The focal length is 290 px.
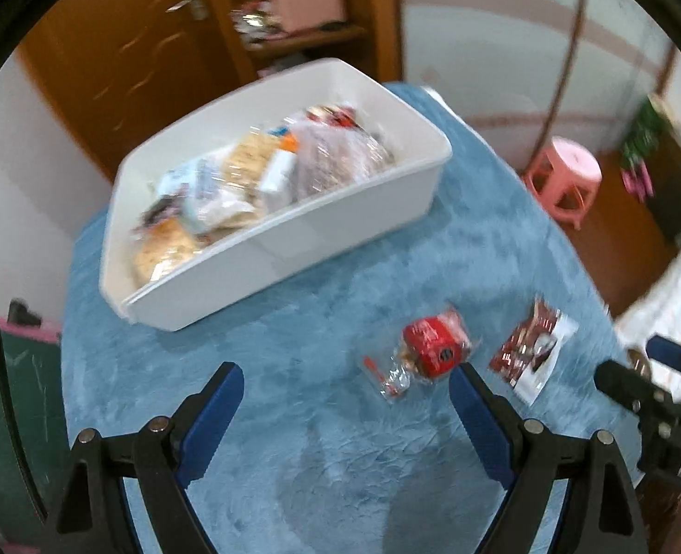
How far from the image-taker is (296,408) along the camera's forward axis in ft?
0.645

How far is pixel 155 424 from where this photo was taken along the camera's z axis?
0.064 m

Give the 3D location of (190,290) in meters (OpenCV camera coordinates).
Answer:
(-0.114, 0.009, 0.195)

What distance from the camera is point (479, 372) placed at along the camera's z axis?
18.8 centimetres

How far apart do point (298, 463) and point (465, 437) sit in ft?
0.411

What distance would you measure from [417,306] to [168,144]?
356 mm

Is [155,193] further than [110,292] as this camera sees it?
Yes

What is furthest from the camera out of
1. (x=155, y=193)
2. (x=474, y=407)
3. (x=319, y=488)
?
(x=155, y=193)

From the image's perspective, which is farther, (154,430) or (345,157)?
(345,157)

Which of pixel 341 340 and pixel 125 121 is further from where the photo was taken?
pixel 125 121

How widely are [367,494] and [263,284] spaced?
18.7cm

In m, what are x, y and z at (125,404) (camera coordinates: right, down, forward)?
(-0.225, 0.129, 0.210)

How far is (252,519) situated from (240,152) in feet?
1.123

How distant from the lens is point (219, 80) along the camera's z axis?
0.946 meters

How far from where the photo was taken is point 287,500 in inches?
6.44

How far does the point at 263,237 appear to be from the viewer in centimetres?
18.3

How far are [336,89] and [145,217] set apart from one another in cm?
28.8

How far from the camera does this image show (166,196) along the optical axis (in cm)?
24.7

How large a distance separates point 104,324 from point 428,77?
89.5cm

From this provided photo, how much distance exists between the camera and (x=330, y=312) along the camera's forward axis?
0.746 ft

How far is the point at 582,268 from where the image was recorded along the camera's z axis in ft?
0.690

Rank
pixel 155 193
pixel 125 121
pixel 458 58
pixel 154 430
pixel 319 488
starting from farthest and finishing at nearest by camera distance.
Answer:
pixel 125 121 > pixel 458 58 > pixel 155 193 > pixel 319 488 > pixel 154 430

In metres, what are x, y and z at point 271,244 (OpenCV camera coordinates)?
(-0.048, -0.023, 0.194)
